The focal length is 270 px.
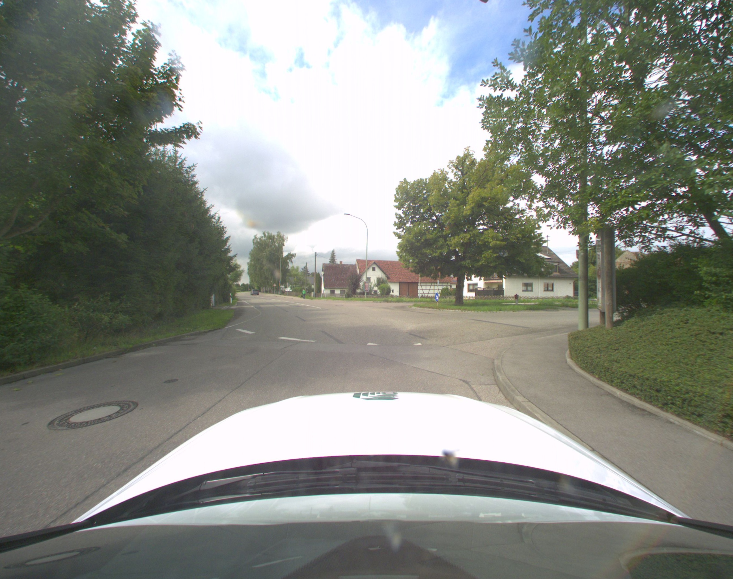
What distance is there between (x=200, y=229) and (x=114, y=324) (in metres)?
8.69

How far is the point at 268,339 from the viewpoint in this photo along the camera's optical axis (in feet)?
28.3

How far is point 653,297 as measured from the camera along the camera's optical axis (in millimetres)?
4944

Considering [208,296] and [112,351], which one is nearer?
[112,351]

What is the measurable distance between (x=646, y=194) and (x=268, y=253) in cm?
8176

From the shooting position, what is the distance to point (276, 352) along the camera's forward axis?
262 inches

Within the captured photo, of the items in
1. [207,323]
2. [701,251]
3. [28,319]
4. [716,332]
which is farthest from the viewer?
[207,323]

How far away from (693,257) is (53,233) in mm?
13659

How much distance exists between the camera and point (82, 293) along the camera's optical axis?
27.3 ft

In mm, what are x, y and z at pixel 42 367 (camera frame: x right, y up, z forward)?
(-6291, -1514, 5248)

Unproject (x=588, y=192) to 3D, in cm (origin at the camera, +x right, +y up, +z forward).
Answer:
(302, 132, 383)

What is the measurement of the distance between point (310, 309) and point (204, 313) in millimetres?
6708

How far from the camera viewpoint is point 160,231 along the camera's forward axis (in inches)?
369

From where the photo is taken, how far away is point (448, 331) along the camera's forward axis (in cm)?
931

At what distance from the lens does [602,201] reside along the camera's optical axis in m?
3.58

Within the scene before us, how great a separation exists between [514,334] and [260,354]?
740cm

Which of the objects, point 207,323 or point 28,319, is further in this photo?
point 207,323

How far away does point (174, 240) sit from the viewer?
37.4 feet

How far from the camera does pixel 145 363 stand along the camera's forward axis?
589cm

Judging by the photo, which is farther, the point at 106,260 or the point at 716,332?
the point at 106,260

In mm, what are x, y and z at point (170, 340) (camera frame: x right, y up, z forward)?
(-6204, -1604, 8465)

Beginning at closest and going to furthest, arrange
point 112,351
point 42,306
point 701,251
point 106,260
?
point 701,251, point 42,306, point 112,351, point 106,260

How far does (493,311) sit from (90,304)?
17373 mm
